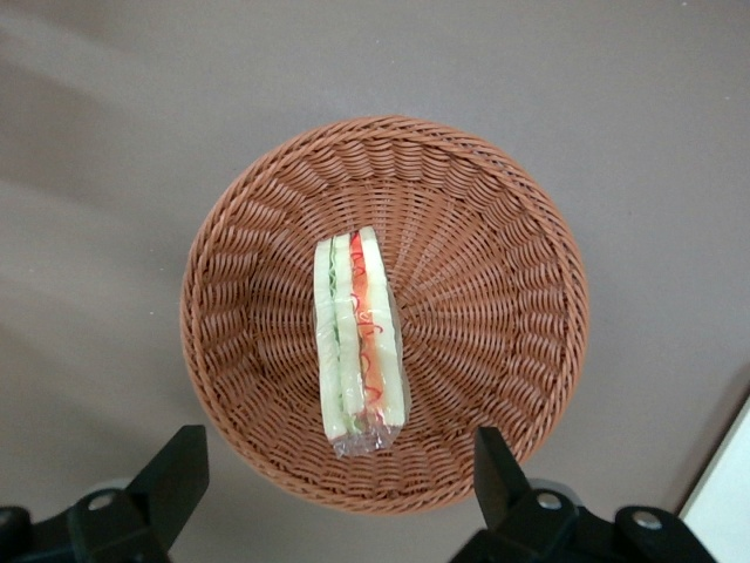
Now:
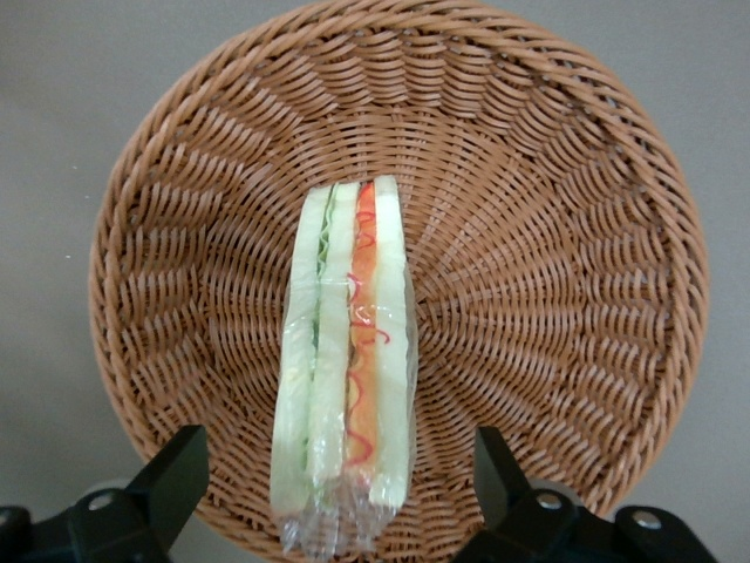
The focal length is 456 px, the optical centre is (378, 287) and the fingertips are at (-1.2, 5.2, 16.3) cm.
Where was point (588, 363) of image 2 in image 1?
[526, 332]
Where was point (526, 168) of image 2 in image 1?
[460, 207]
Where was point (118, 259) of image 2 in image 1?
[199, 307]
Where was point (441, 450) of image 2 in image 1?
[435, 412]
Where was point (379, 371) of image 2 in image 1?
[378, 348]
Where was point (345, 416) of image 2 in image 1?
[362, 379]
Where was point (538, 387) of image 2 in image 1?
[495, 356]
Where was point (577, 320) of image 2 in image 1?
[513, 304]
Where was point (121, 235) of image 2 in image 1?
[200, 291]
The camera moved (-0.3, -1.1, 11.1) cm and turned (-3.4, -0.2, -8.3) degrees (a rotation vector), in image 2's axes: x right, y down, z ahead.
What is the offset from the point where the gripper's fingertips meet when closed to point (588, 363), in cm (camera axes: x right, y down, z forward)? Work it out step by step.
Match in image 1: (526, 332)
Lens distortion: small
Corrected for the turn = (526, 332) rotated by (3.4, 0.2, 8.3) degrees = (521, 326)
Shift in x = 521 - 588 = -67 px
Pixels from centre = 521 - 378 = 143 px
Depth = (focal length × move right - pixels from centre × move ahead) / shift = (456 × (-0.3) - 143 × 11.1) / (-67) = (-136.8 - 1587.3) / (-67) = -1724.1 / (-67) = 25.7 cm
Right of the camera = (x - centre x) × depth / focal length = (588 - 378) × 25.7 / 456 = 11.8 cm
Down from the camera = (y - centre y) × depth / focal length = (363 - 287) × 25.7 / 456 = 4.3 cm
Offset = (right, down, depth) - fingertips = (11.8, 4.3, 25.7) - (-1.2, 5.2, 16.3) = (13.0, -0.9, 9.4) cm
Would the fingertips close on that exact spot? no
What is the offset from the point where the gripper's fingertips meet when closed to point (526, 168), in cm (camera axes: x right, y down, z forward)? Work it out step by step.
Match in image 1: (460, 207)
Lens distortion: small
Corrected for the turn = (460, 207) rotated by (3.4, 0.2, 8.3) degrees = (475, 192)
Shift in x = 475 - 526 = -51 px
Pixels from centre = 475 - 378 = 97 px
Depth = (focal length × move right - pixels from centre × move ahead) / shift = (456 × (-0.3) - 97 × 11.1) / (-51) = (-136.8 - 1076.7) / (-51) = -1213.5 / (-51) = 23.8 cm
Right of the camera = (x - centre x) × depth / focal length = (526 - 378) × 23.8 / 456 = 7.7 cm
Down from the camera = (y - centre y) × depth / focal length = (168 - 287) × 23.8 / 456 = -6.2 cm
Offset = (right, down, depth) - fingertips = (7.7, -6.2, 23.8) - (-1.2, 5.2, 16.3) = (8.9, -11.4, 7.5) cm
Would the fingertips close on that exact spot? no
